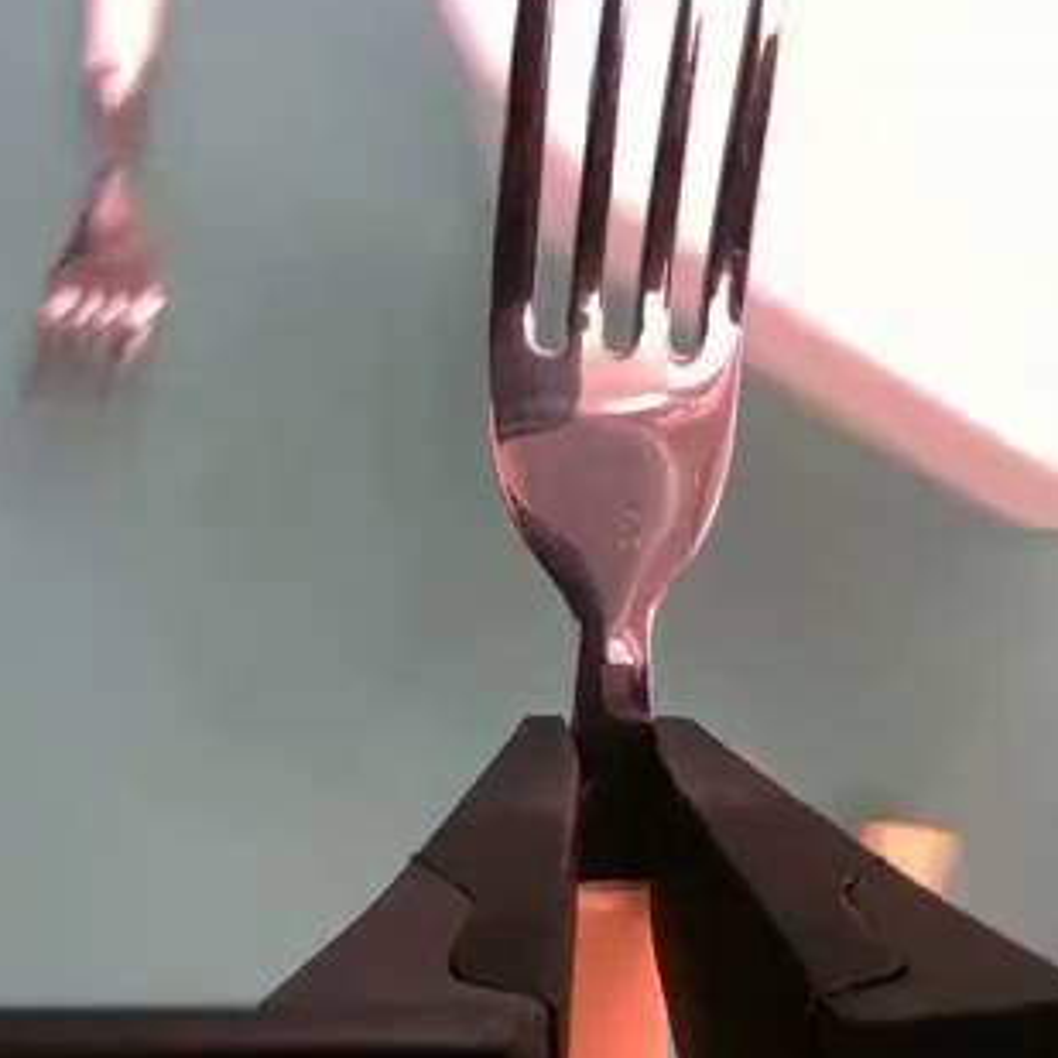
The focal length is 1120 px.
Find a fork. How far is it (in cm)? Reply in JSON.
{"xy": [611, 419], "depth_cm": 10.3}
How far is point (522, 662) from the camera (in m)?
0.27
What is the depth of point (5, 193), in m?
0.26
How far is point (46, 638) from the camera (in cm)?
26.2
